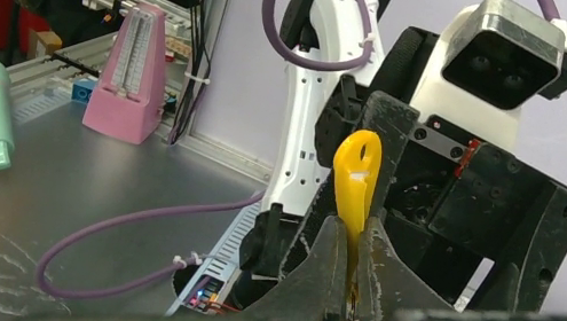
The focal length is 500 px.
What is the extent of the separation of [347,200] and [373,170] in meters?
0.012

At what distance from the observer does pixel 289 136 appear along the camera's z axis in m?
0.546

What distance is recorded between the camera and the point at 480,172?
220 millimetres

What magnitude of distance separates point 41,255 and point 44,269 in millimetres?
26

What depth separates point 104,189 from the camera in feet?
2.319

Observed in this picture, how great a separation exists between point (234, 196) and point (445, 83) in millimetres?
586

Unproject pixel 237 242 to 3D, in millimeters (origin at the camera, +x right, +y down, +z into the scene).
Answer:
(-60, 113, 698)

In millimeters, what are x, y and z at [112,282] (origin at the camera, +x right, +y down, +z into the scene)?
(-187, 136, 581)

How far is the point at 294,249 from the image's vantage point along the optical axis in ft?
0.782

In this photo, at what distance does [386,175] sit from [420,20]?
56.5 cm

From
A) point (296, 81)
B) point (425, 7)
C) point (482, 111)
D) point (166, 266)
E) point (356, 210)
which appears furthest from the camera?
point (425, 7)

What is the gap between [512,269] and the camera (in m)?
0.207

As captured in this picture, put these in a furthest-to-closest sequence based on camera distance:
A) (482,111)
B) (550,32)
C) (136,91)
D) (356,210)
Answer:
1. (136,91)
2. (482,111)
3. (550,32)
4. (356,210)

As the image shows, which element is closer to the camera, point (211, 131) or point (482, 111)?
point (482, 111)

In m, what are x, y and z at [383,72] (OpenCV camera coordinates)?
(0.063, -0.055, 0.306)

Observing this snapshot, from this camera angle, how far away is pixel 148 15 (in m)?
0.752

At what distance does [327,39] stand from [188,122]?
0.446 m

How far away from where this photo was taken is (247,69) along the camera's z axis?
2.690 ft

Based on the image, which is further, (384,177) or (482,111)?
(482,111)

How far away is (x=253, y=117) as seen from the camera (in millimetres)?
854

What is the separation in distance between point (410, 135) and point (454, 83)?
4.2cm

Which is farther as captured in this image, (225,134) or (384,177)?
(225,134)

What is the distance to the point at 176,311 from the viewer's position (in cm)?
57.4
